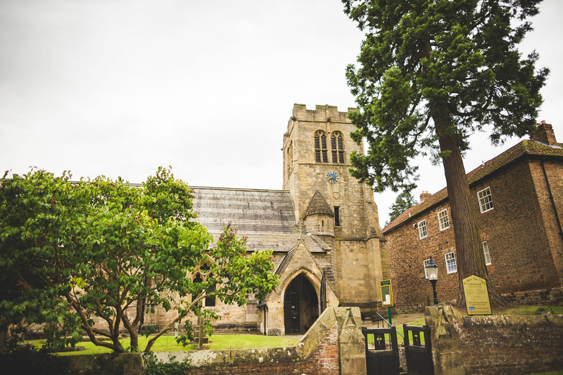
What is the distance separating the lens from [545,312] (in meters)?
14.0

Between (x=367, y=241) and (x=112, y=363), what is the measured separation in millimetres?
22549

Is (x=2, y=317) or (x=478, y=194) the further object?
(x=478, y=194)

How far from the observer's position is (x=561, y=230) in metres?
17.6

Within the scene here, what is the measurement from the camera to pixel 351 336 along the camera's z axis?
9.97m

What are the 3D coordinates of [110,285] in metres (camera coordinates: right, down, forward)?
(-4.18, 2.39, 8.45)

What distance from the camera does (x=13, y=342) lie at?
8.38 m

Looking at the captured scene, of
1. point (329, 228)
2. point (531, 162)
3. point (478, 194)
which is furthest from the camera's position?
point (329, 228)

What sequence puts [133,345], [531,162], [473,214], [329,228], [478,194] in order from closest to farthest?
1. [133,345]
2. [473,214]
3. [531,162]
4. [478,194]
5. [329,228]

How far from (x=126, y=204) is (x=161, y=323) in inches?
394

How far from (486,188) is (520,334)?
1269cm

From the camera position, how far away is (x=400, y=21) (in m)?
16.6

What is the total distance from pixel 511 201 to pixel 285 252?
46.5 ft

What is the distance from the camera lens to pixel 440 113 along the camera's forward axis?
1631cm

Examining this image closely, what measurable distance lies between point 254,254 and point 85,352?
6417 millimetres

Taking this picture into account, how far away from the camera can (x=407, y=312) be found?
3136 centimetres

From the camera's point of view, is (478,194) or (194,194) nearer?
(478,194)

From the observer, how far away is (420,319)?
56.7ft

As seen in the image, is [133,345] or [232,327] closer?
[133,345]

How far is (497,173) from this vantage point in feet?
68.9

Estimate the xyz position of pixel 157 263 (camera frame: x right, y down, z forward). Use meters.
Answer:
(-3.10, 1.90, 8.63)

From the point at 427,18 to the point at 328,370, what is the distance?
1553 cm

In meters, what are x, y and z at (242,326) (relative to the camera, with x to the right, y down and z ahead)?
(-2.45, 8.71, 21.72)
